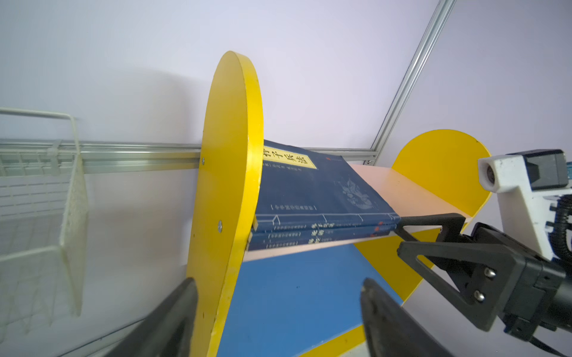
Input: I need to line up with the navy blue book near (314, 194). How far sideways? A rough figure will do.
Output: 4 centimeters right
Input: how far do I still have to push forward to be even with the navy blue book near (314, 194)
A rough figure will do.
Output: 12 centimeters
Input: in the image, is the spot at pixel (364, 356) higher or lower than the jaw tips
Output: lower
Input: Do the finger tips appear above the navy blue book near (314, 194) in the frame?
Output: no
